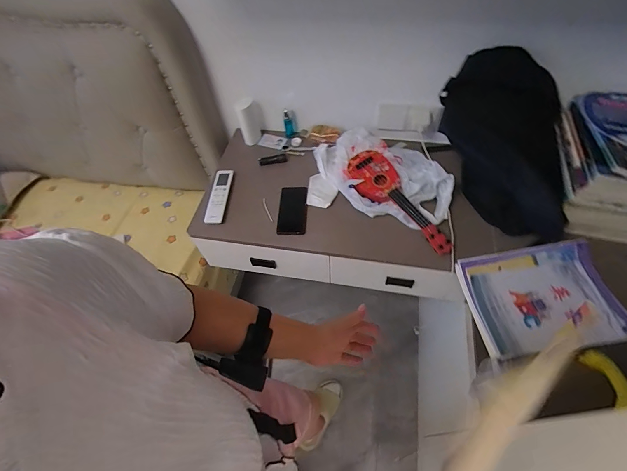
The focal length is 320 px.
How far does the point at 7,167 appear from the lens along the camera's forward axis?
1196mm

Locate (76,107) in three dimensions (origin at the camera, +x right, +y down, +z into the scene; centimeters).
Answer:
(-68.6, -36.8, 92.0)

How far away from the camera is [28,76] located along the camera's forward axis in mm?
846

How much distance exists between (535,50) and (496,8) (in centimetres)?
16.0

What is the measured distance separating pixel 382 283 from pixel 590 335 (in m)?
0.448

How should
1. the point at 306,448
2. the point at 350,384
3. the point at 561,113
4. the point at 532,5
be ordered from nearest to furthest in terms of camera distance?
1. the point at 532,5
2. the point at 561,113
3. the point at 306,448
4. the point at 350,384

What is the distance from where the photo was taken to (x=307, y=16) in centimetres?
74.6

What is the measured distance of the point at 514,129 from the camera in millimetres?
733

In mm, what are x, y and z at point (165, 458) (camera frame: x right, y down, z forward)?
(-93, 141, 201)

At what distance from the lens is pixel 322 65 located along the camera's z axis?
0.880m

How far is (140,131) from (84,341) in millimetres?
956

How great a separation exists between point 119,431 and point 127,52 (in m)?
0.874

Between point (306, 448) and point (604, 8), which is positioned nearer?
point (604, 8)

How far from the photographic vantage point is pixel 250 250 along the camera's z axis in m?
0.874

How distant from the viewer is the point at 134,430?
19.1cm

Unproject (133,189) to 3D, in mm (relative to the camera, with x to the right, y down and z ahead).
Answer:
(-686, -175, 1212)

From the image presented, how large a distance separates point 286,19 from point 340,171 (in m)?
0.392

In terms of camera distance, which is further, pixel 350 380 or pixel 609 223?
pixel 350 380

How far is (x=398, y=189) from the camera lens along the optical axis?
2.753 feet

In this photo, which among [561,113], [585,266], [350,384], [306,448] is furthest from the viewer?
[350,384]

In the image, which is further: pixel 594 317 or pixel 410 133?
pixel 410 133

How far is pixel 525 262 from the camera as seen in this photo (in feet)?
2.381

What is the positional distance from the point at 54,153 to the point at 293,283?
1059 millimetres
